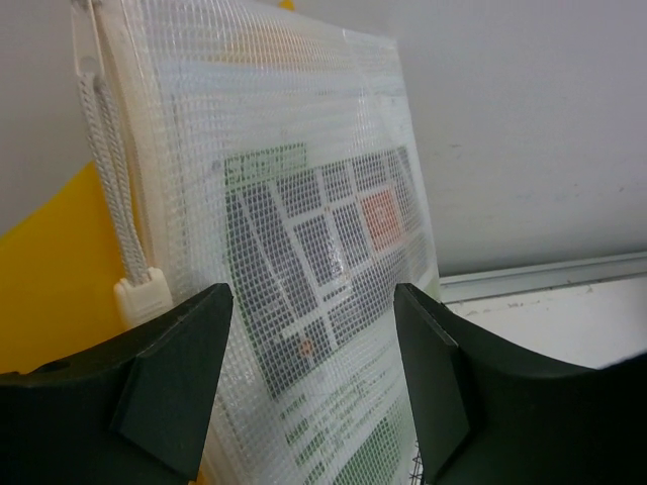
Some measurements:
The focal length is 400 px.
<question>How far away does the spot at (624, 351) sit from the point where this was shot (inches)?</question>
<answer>Around 21.8 in.</answer>
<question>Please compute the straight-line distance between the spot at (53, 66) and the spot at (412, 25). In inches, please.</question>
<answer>It's about 9.3 in.</answer>
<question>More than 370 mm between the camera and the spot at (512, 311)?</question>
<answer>yep</answer>
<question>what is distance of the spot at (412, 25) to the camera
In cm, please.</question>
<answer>Close to 27.6 cm.</answer>
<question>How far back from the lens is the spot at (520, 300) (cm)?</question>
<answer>That's 56.4 cm.</answer>
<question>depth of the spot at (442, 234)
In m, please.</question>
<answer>Roughly 0.522 m.</answer>
